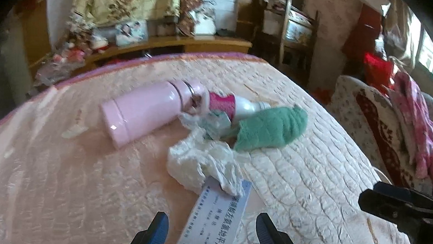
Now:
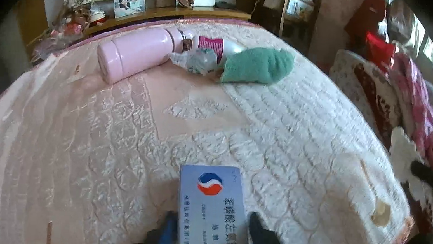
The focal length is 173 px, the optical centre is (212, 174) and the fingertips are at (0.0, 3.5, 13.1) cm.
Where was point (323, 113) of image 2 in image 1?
[334, 172]
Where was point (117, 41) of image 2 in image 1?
[119, 101]
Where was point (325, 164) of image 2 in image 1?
[334, 234]
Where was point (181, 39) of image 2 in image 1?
[190, 95]
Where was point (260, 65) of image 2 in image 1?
[275, 132]
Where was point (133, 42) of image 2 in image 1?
[137, 101]
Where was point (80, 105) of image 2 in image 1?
[86, 171]
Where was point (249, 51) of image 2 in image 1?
[262, 116]
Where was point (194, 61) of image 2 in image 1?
[206, 126]
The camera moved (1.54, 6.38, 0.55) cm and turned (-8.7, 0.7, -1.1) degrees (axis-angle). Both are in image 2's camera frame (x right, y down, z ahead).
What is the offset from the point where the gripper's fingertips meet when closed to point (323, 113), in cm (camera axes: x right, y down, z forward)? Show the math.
Match in image 1: (334, 172)
Lens distortion: too large to triangulate
Estimated depth: about 22.2 cm
Right of the camera: about 17.9 cm
Down from the camera: about -9.9 cm
Offset = (right, down, depth) - fingertips = (17.9, -9.9, 22.2) - (0.0, 3.5, 13.1) = (17.9, -13.4, 9.1) cm
Between the fingers? no
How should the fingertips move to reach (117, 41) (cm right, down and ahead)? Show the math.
Match in image 1: (119, 101)
Lens distortion: too large to triangulate
Estimated depth: about 15.6 cm
Right of the camera: about -13.0 cm
Down from the camera: about -18.2 cm
Offset = (right, down, depth) - fingertips = (-13.0, -18.2, 15.6) - (0.0, 3.5, 13.1) = (-13.0, -21.7, 2.5) cm
Between the fingers? no
